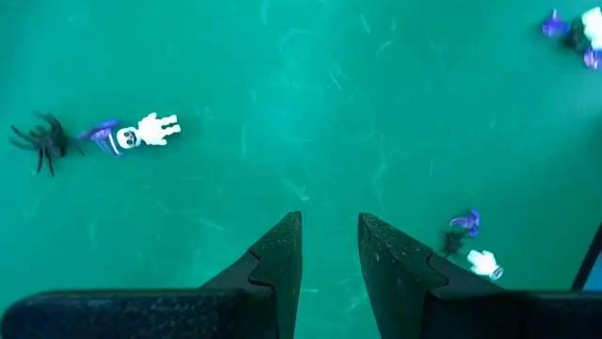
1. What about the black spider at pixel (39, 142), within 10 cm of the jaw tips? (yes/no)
no
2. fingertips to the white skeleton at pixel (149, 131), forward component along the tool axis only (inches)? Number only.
3.2
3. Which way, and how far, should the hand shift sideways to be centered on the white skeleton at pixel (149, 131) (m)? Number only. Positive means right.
-0.103
